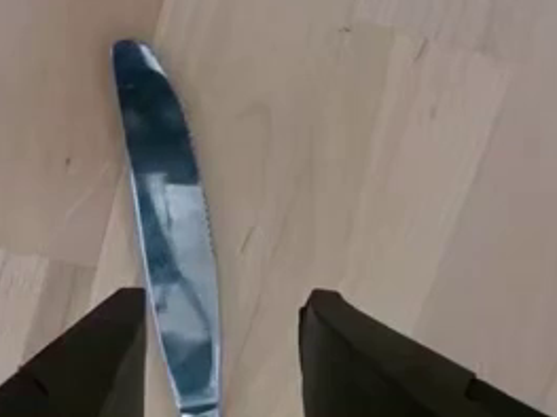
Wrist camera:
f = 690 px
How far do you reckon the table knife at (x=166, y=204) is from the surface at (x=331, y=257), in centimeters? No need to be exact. It's about 5 cm.
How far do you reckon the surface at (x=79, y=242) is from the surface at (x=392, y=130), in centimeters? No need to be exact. It's about 9 cm.
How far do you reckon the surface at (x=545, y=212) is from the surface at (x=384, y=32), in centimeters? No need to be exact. It's about 7 cm.
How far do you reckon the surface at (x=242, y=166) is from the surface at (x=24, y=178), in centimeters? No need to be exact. It's about 6 cm.
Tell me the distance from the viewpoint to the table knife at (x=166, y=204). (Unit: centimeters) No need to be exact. Its depth is about 18 cm.
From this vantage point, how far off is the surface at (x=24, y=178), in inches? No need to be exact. The surface at (x=24, y=178) sits about 7 in away.
